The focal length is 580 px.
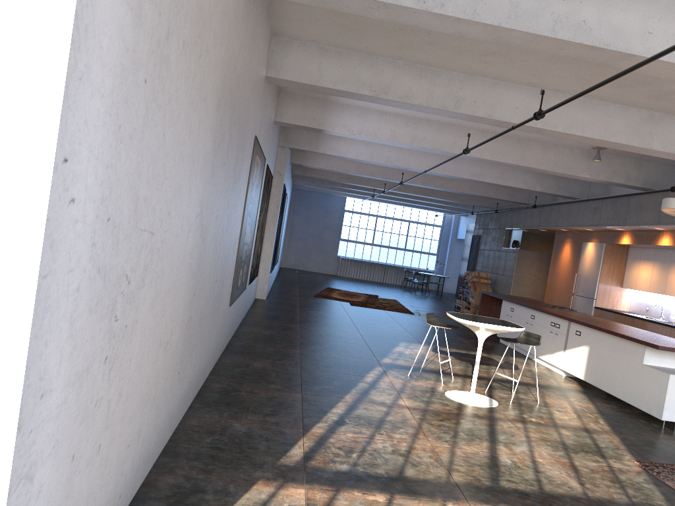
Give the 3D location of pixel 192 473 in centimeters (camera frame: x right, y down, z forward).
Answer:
(-107, 131, 368)

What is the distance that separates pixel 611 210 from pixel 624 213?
0.50 m

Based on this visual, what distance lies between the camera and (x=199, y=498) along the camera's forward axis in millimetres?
3372

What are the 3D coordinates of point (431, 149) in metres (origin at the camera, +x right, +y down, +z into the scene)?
(1.24, -2.09, 10.53)

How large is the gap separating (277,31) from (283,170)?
20.2 ft

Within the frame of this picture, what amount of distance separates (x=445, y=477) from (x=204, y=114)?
303 centimetres

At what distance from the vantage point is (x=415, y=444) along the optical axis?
16.2ft

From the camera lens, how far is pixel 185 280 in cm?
385

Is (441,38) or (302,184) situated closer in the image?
(441,38)

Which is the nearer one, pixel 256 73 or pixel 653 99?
pixel 256 73

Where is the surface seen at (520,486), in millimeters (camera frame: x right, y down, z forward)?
(1178, 1644, 4345)

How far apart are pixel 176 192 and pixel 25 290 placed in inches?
64.6

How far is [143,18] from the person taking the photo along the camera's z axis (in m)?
2.13

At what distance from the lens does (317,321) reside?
11088mm

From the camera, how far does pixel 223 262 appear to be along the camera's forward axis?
5.81 metres

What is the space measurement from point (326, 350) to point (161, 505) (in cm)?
519

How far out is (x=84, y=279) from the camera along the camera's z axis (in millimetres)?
1941

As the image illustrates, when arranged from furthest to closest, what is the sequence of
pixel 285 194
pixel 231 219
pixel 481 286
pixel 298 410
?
pixel 481 286 → pixel 285 194 → pixel 231 219 → pixel 298 410

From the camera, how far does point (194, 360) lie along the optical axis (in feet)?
15.9

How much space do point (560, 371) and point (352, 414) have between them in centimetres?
526

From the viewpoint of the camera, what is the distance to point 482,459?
4.81 m

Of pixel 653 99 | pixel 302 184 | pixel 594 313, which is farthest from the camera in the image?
pixel 302 184

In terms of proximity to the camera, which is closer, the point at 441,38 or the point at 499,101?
the point at 441,38
